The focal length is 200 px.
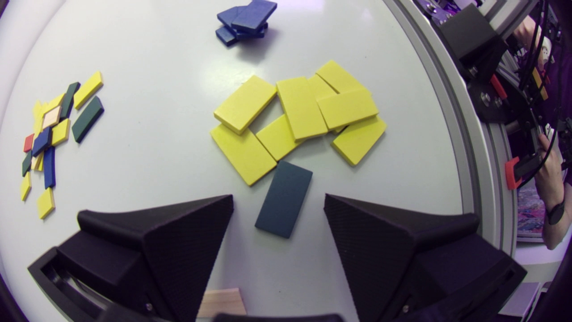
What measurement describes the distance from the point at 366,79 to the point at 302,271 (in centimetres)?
14.8

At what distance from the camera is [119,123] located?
4.90 inches

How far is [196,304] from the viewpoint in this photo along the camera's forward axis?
0.216ft

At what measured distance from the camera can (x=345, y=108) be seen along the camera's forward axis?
0.13 meters

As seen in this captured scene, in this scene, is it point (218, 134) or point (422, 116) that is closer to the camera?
point (218, 134)

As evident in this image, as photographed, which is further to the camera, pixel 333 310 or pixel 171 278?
pixel 333 310

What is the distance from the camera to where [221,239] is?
0.10m

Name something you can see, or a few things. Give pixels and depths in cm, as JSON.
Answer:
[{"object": "dark green brick", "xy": [284, 199], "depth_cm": 11.4}, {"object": "wood-coloured brick", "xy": [222, 303], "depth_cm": 9.2}]

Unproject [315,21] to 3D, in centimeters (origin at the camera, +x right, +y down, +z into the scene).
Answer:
(3.7, -12.0, 16.7)

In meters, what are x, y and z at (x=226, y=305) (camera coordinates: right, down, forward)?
(-0.030, 0.095, 0.092)

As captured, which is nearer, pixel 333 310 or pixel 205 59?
pixel 333 310

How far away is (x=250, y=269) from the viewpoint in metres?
0.10

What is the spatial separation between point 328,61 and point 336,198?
0.356 feet

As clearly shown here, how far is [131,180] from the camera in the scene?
0.11 metres

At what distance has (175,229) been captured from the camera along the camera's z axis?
58 millimetres

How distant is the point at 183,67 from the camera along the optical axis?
14.2 cm

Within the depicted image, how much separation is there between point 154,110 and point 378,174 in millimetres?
166

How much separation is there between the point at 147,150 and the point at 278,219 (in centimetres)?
9.9
